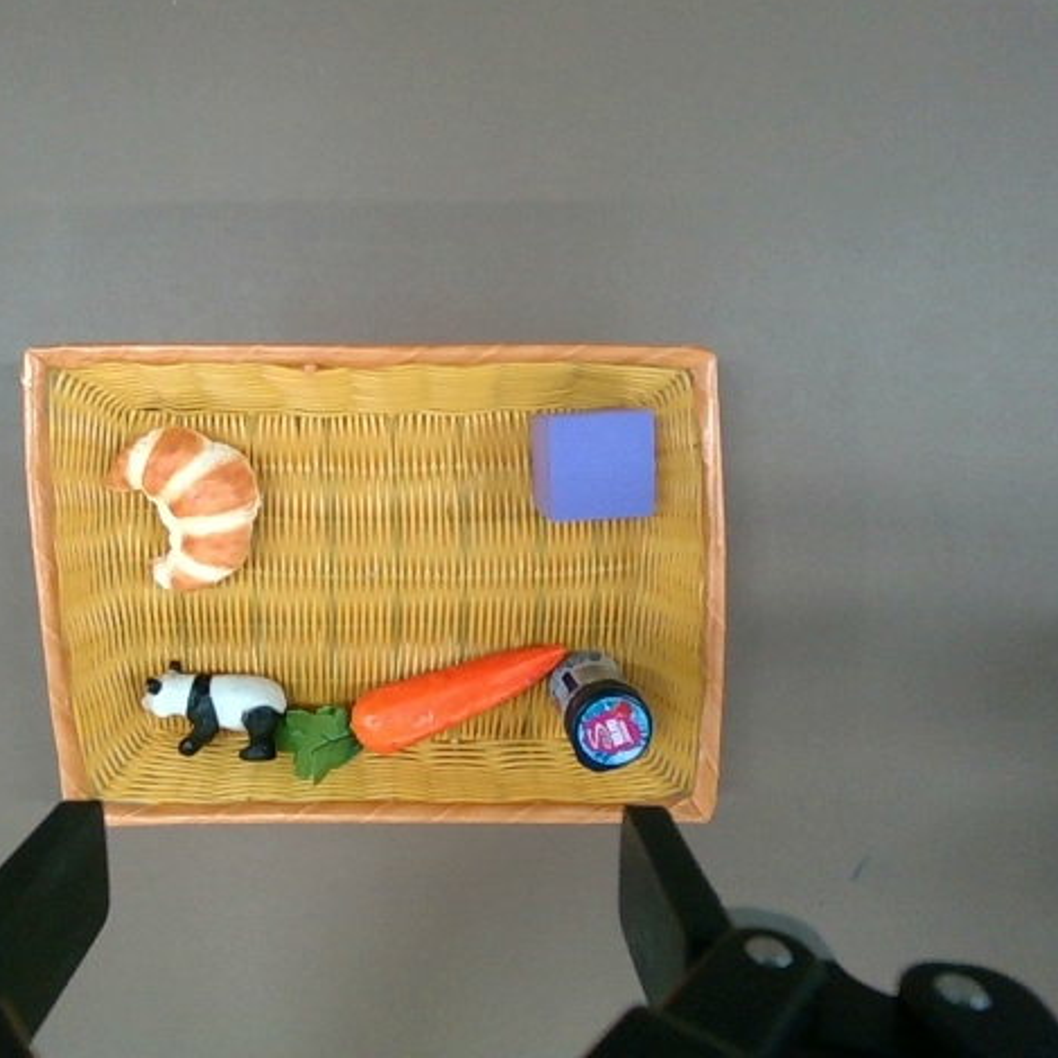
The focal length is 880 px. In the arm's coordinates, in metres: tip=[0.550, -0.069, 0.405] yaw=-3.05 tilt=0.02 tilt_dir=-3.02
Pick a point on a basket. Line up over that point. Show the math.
Basket: pixel (407, 556)
Going straight down, the gripper lands at: (391, 568)
Error right in the picture ≈ 0.011 m
Error up in the picture ≈ 0.008 m
Picture right, in the arm's axes = (cos(yaw), sin(yaw)) = (cos(-3.05), sin(-3.05)) = (-0.996, -0.091)
Picture up, in the arm's axes = (-sin(yaw), cos(yaw)) = (0.091, -0.996)
Move = error right · picture right + error up · picture up = 0.011 · (-0.996, -0.091) + 0.008 · (0.091, -0.996) = (-0.010, -0.009) m
Goal = tip + move = (0.550, -0.069) + (-0.010, -0.009) = (0.540, -0.078) m
Length of the move = √((-0.010)² + (-0.009)²) = 0.013 m
Lined up before moving (within 0.02 m)? 0.013 < 0.02, so yes
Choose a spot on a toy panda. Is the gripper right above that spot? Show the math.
Toy panda: pixel (237, 702)
Going straight down, the gripper lands at: (391, 568)
Error right in the picture ≈ -0.097 m
Error up in the picture ≈ -0.078 m
Picture right, in the arm's axes = (cos(yaw), sin(yaw)) = (cos(-3.05), sin(-3.05)) = (-0.996, -0.091)
Picture up, in the arm's axes = (-sin(yaw), cos(yaw)) = (0.091, -0.996)
Move = error right · picture right + error up · picture up = -0.097 · (-0.996, -0.091) + (-0.078) · (0.091, -0.996) = (0.090, 0.087) m
Goal = tip + move = (0.550, -0.069) + (0.090, 0.087) = (0.640, 0.018) m
Length of the move = √(0.090² + 0.087²) = 0.125 m
Lined up (within 0.02 m)? 0.125 ≥ 0.02, so no
